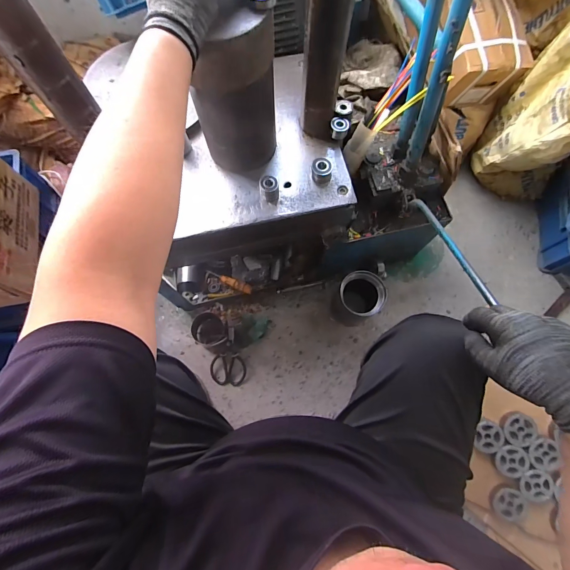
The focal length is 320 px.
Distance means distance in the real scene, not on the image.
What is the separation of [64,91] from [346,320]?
825mm

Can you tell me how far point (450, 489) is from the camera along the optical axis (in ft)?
1.539

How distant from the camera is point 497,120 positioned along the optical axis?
988 mm

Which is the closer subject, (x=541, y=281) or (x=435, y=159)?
(x=435, y=159)

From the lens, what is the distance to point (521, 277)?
1.046m

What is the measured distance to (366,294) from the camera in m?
1.025

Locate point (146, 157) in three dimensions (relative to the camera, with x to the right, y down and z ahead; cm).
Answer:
(-11.7, -10.8, 27.2)

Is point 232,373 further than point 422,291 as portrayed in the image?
No

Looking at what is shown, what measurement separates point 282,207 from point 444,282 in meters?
0.695

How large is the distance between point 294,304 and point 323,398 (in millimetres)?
291

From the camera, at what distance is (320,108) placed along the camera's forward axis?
1.936ft

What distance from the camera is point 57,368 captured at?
0.677ft

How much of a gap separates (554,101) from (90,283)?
1018 mm

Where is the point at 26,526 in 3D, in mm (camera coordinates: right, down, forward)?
(-130, 122, 162)

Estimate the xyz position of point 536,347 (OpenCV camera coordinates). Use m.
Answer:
(0.267, 0.066, 0.342)

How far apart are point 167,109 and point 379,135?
600 mm

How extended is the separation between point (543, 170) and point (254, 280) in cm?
99.3

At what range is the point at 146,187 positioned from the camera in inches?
10.60

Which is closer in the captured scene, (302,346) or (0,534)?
(0,534)

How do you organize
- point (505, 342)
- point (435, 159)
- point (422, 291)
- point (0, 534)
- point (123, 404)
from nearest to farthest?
point (0, 534) < point (123, 404) < point (505, 342) < point (435, 159) < point (422, 291)

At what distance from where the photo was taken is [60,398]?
0.658 ft

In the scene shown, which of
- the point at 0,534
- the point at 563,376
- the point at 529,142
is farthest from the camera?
the point at 529,142

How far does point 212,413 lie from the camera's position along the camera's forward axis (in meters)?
0.542
